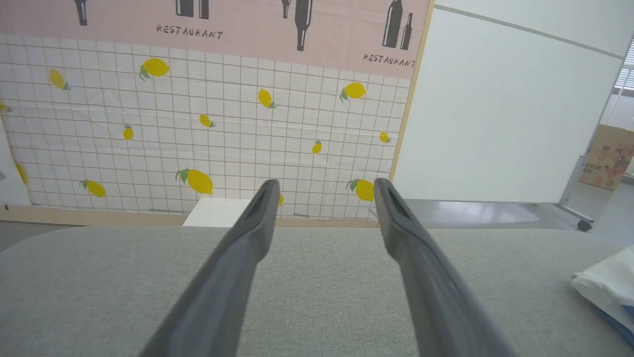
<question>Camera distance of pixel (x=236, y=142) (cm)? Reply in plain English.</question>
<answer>The camera is separated from pixel (x=236, y=142) by 80.6 cm.</answer>
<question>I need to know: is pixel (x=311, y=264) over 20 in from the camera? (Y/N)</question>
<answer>N</answer>
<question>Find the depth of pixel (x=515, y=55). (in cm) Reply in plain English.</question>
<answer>Pixel (x=515, y=55) sits 100.2 cm from the camera.</answer>
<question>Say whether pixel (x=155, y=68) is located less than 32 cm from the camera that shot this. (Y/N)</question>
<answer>N</answer>
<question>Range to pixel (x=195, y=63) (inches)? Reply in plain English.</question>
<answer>Looking through the camera, pixel (x=195, y=63) is about 27.7 in away.</answer>
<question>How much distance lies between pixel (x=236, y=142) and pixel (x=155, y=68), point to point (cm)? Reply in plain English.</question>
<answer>Straight-line distance, pixel (x=236, y=142) to pixel (x=155, y=68): 30.5 cm.</answer>
